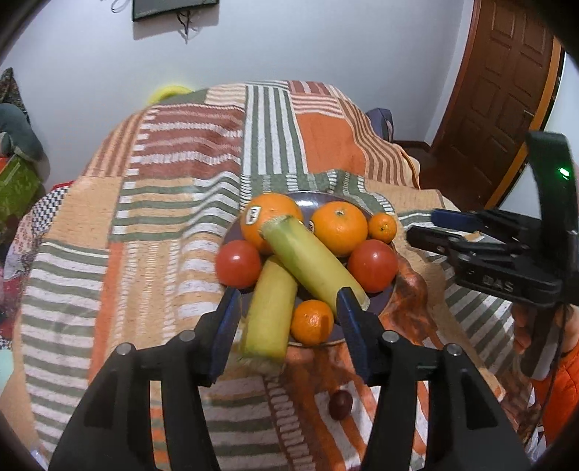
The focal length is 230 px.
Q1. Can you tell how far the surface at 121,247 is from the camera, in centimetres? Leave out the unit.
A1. 23.2

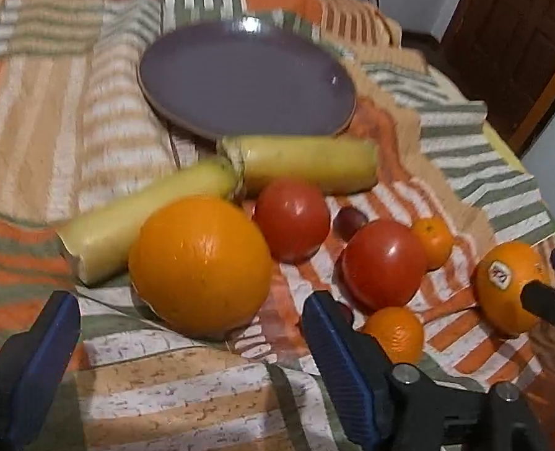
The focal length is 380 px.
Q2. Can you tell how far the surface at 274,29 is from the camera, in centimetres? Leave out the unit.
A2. 36.3

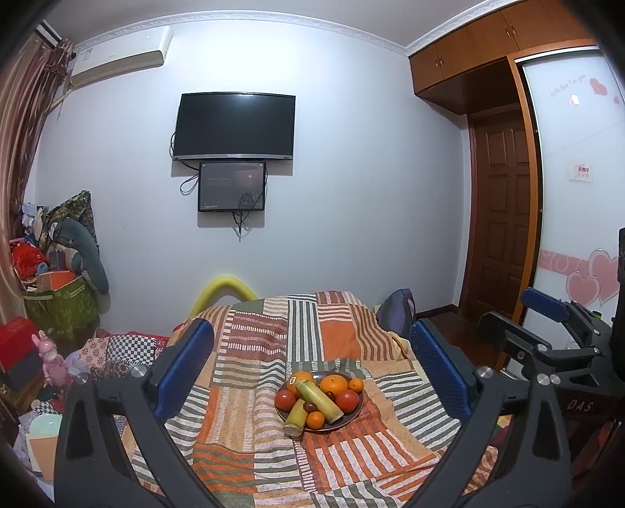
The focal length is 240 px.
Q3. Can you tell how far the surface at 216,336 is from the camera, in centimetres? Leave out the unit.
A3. 61.7

